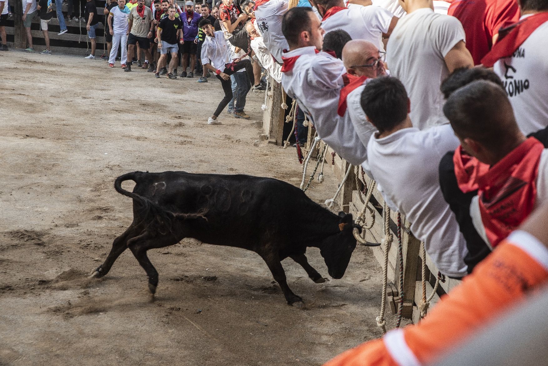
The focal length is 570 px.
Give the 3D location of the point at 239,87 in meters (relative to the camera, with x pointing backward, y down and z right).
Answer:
(-11.48, -1.94, -0.69)

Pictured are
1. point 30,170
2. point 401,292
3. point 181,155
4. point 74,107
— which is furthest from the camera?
point 74,107

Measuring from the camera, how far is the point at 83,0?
19.5 m

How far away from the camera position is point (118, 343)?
12.0ft

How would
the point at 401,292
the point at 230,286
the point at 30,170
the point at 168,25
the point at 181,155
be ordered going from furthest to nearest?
the point at 168,25 > the point at 181,155 > the point at 30,170 > the point at 230,286 > the point at 401,292

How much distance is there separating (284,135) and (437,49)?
23.2 feet

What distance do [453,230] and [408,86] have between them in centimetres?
87

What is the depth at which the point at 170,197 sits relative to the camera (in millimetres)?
4516

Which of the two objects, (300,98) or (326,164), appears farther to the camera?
(326,164)

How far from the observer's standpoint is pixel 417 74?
2.78 meters

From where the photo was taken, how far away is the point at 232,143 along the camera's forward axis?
31.2 ft

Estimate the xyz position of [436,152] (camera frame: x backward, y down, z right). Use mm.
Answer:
(-2217, -121, 634)

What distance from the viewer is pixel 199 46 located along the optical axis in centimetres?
1669

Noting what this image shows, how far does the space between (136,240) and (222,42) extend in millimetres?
7789

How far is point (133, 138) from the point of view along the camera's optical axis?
30.3 feet

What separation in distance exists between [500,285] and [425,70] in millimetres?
2166

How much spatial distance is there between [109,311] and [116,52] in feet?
48.3

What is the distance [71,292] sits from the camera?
4336 millimetres

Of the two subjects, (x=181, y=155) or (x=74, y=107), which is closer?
(x=181, y=155)

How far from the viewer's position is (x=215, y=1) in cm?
1858

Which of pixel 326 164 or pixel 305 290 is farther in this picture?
pixel 326 164

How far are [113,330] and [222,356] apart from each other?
793 millimetres

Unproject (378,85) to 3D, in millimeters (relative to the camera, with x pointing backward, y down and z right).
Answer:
(-2404, -413, 443)
